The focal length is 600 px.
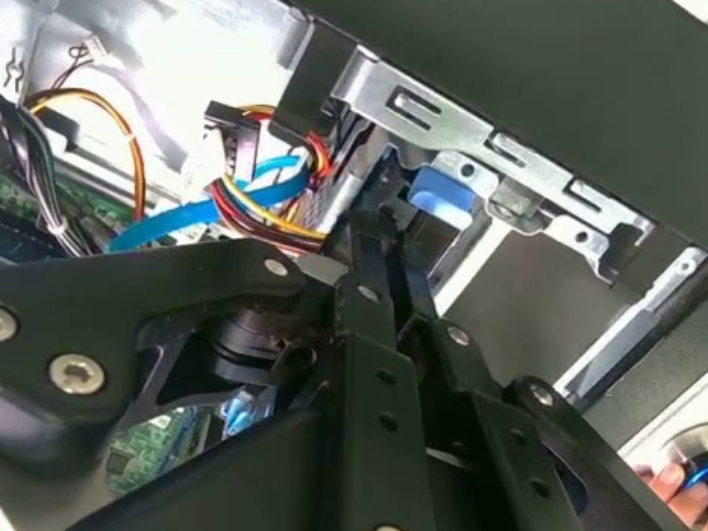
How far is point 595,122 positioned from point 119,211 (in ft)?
0.85

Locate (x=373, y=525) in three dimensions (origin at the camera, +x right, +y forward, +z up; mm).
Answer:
(2, 63, -28)

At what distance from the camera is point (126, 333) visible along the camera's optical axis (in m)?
0.08

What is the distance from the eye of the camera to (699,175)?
0.435ft

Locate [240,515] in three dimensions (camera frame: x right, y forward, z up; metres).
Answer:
(-0.013, 0.065, -0.028)

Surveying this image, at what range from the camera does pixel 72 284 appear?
0.264 ft

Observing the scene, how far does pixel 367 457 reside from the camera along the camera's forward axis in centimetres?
7.2

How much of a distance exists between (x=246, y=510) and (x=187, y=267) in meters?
0.04

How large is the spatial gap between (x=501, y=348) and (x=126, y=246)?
5.90 inches

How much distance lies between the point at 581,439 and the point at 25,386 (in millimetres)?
92

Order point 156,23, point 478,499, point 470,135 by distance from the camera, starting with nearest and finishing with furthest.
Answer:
point 478,499 → point 470,135 → point 156,23

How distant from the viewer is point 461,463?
0.09 metres

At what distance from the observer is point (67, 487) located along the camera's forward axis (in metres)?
0.07

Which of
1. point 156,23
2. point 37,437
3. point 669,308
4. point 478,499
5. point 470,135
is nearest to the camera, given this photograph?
point 37,437

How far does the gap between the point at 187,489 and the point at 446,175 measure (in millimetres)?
108

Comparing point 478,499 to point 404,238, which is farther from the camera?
point 404,238

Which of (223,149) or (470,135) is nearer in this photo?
(470,135)

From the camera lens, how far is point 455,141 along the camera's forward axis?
5.29 inches

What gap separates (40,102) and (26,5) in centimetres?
6.3

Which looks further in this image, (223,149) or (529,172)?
(223,149)

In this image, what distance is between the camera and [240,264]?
0.11 metres

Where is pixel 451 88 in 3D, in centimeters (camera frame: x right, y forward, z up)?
(2.0, 12.4, 3.6)

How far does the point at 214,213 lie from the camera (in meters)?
0.20
